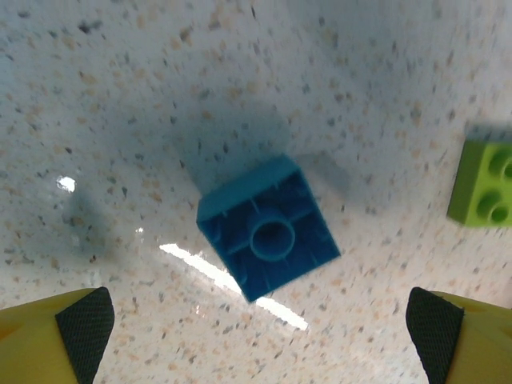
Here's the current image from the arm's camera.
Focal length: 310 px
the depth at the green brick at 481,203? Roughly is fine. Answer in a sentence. It's about 4 in away.
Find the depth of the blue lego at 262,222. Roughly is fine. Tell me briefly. 3 in.
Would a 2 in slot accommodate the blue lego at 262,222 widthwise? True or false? true
